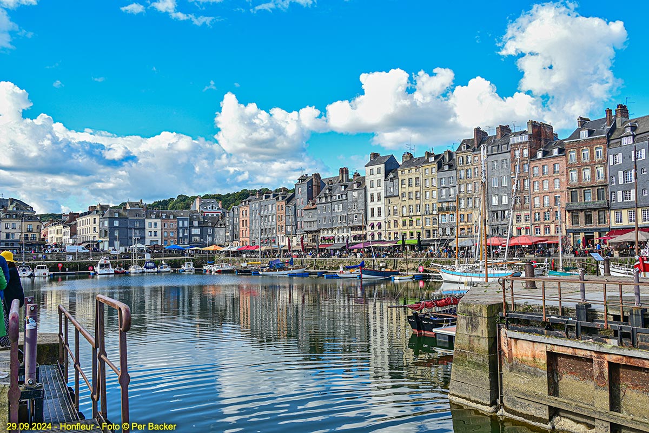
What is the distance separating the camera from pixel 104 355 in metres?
6.94

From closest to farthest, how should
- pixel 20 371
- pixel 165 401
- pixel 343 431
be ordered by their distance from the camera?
pixel 20 371
pixel 343 431
pixel 165 401

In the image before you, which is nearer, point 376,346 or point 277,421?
point 277,421

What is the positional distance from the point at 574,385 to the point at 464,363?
9.33 feet

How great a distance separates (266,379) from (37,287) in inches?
2383

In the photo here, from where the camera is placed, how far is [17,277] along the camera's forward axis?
10.0 meters

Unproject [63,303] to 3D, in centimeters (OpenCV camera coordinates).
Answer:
(-2267, 757, 4409)

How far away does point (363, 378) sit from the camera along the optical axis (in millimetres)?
17250

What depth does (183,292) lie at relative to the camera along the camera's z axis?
55.6 meters

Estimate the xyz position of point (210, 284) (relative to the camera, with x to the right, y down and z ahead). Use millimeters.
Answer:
(-15041, 8996, 66875)

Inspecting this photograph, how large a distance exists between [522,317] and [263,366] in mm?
10336

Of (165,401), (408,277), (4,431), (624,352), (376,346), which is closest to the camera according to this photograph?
(4,431)

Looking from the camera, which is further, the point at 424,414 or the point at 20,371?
the point at 424,414

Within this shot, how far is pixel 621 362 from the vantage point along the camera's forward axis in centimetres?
1056

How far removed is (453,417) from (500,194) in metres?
69.4

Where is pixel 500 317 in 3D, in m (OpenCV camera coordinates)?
(4.61, 2.65, 13.36)

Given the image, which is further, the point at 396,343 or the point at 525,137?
the point at 525,137

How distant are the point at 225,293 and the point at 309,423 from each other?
138 feet

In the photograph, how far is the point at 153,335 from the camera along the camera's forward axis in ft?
88.9

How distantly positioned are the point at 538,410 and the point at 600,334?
2.29 m

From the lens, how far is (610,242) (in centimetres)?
4709

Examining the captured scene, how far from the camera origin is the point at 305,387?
644 inches

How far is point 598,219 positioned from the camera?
65312 mm
